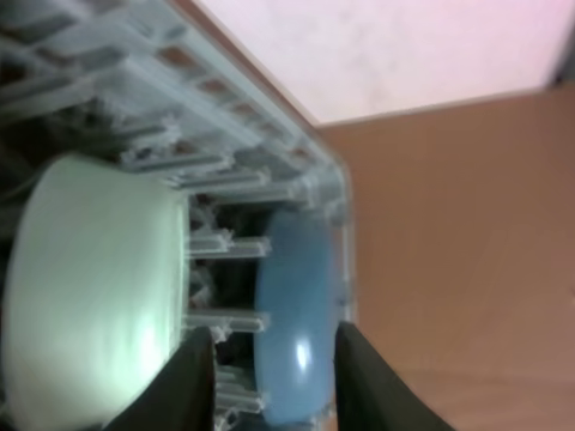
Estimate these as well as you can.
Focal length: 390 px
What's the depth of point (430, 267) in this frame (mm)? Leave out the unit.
600

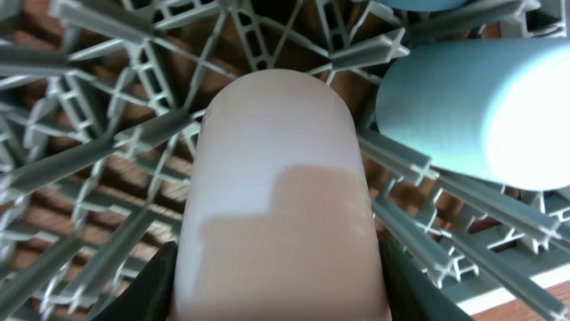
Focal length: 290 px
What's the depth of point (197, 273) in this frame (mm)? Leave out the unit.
75

